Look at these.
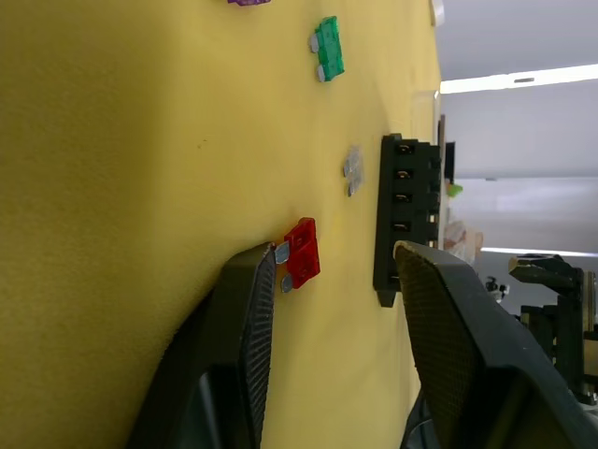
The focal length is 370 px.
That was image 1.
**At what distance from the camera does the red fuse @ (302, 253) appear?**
Maybe 0.106 m.

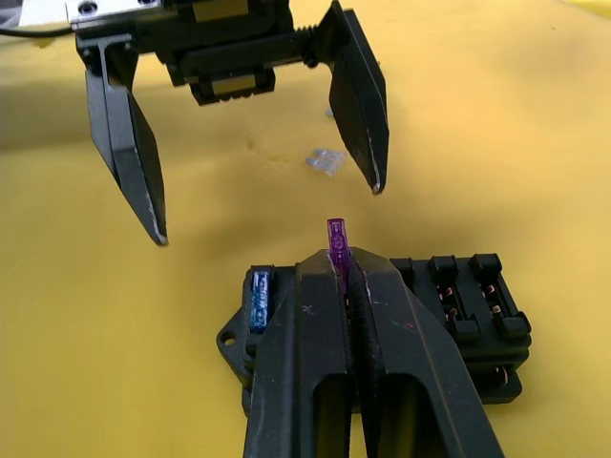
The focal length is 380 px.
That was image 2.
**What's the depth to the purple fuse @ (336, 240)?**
That's 0.106 m.

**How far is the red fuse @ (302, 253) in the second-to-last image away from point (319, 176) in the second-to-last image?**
~0.033 m

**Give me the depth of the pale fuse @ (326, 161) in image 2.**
About 0.195 m.

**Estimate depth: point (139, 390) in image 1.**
About 0.061 m from the camera.

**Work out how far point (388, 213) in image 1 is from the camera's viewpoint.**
That's 0.210 m.

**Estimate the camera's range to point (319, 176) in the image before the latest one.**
Point (319, 176) in the image before the latest one sits about 0.126 m away.

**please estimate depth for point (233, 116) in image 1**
I'd estimate 0.079 m.

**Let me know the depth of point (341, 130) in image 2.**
0.159 m.

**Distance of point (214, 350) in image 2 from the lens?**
0.128 m.

